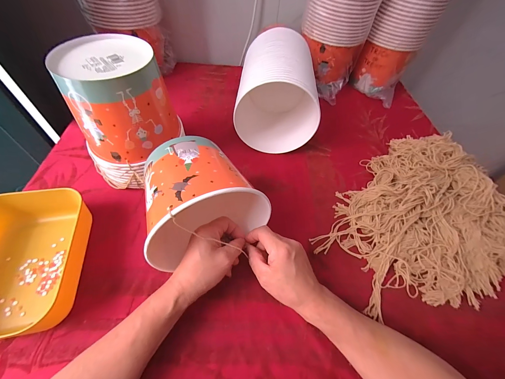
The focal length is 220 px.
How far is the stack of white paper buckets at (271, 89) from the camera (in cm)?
49.2
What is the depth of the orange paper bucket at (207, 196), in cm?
31.5
